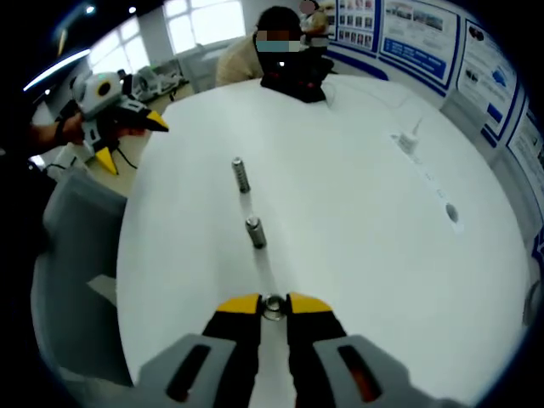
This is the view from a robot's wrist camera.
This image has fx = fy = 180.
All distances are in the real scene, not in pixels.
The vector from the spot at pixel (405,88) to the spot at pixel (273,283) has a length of 1066mm.
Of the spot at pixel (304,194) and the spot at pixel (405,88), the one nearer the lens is the spot at pixel (304,194).
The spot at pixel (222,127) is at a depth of 356mm.
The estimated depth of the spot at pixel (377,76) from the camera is 1706mm.
